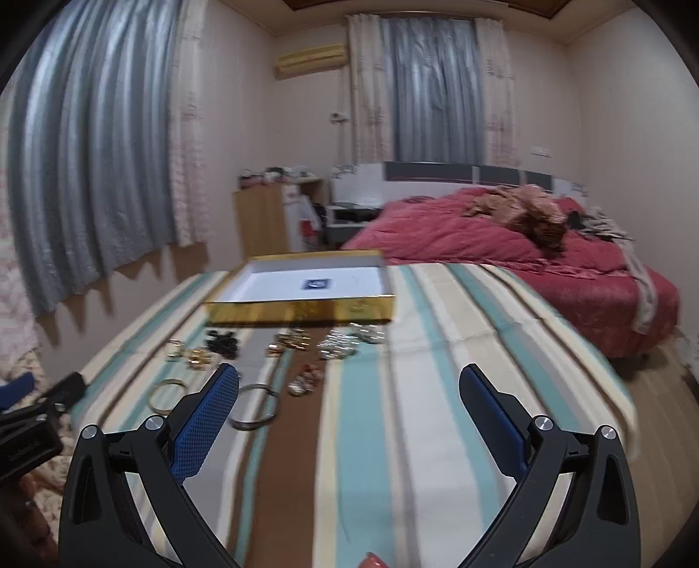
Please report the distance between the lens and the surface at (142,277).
approx. 1042 mm
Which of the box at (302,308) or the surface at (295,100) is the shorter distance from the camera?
the box at (302,308)
